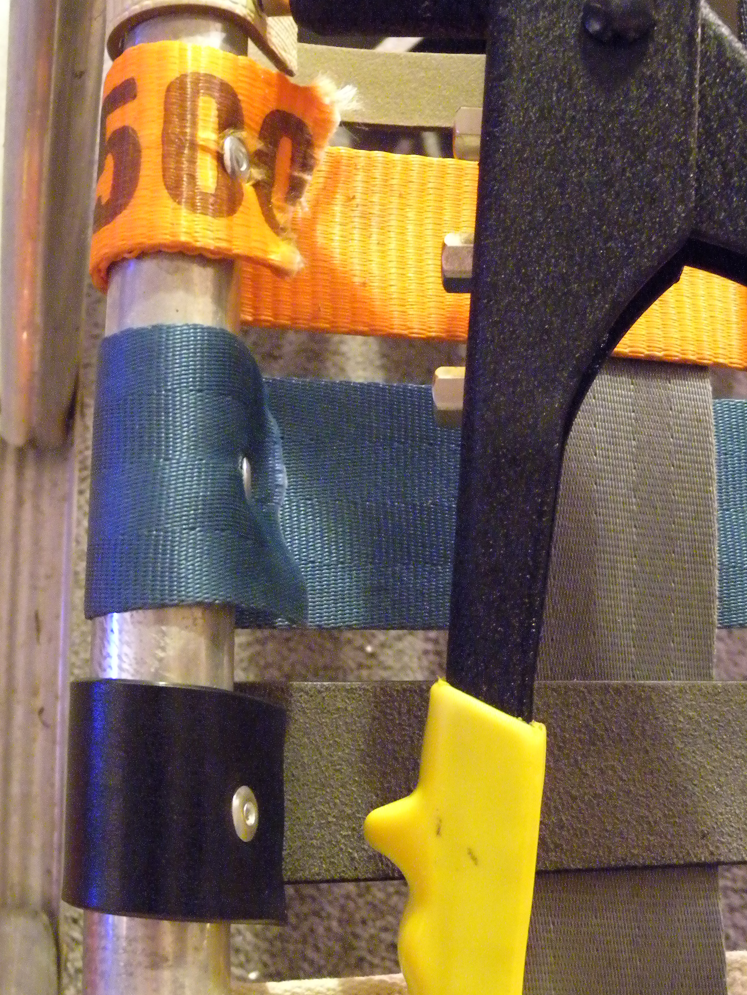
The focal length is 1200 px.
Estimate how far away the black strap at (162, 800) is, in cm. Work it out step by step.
Endpoints: (174, 687), (174, 920)
Real span ≈ 4.1 cm
Span in the image = 920 − 687 = 233 px
Distance from the camera = focal length × real span ÷ span in the image = 1200 × 4.1 ÷ 233 = 21.1 cm
